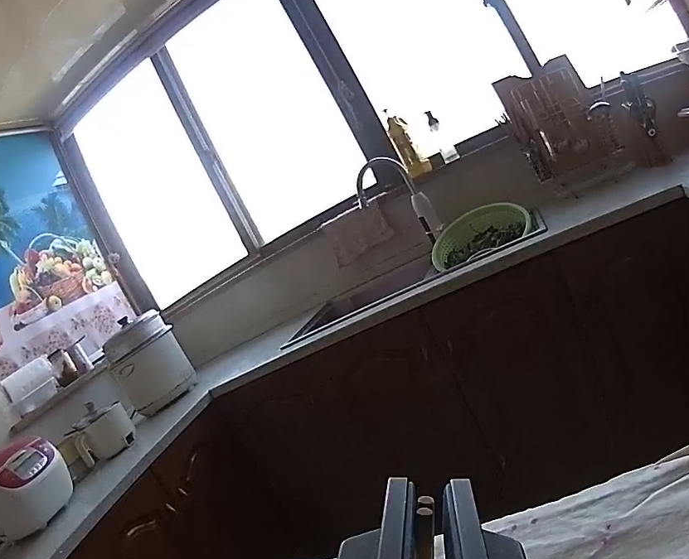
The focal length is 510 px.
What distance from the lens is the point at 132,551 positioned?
1.009 m

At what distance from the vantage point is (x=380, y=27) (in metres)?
1.803

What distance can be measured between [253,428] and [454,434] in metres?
0.608

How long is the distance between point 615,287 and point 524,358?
28.8 centimetres

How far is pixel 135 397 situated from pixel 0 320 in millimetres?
670

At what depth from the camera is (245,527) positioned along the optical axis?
1371mm

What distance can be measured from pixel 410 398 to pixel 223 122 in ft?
4.754

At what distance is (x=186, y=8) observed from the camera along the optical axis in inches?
76.83

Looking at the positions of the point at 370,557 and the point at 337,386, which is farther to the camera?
the point at 337,386

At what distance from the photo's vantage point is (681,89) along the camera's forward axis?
1.310 m

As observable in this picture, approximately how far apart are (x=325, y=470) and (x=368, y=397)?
30.8 cm

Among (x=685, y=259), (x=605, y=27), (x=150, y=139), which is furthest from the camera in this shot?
(x=150, y=139)

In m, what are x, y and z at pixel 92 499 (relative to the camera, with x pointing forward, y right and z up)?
(1.041, -0.627, -0.494)

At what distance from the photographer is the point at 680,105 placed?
1299 millimetres

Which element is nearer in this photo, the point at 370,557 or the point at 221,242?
the point at 370,557

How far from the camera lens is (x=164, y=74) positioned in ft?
6.843

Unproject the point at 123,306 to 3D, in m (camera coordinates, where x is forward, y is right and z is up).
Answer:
(2.279, -1.058, -0.097)

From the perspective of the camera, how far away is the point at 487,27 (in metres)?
1.681

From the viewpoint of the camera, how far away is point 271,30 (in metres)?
1.930

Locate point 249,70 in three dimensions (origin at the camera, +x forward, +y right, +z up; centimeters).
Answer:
(200.5, -41.7, 88.3)

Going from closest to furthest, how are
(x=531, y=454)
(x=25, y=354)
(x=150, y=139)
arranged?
(x=531, y=454) → (x=25, y=354) → (x=150, y=139)

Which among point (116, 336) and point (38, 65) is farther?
point (38, 65)

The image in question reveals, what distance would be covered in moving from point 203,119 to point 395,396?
149.6cm
